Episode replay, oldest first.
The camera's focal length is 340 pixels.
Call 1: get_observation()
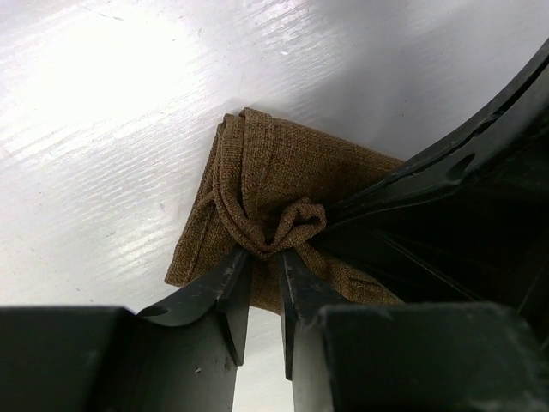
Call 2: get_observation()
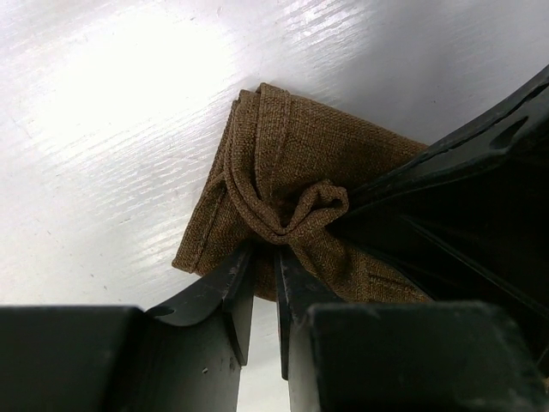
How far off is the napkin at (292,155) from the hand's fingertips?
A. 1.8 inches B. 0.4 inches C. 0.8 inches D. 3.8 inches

A. 1.8 inches

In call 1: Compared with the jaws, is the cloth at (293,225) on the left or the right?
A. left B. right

B. right

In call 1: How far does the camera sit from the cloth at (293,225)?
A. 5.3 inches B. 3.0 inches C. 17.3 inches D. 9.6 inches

A. 5.3 inches

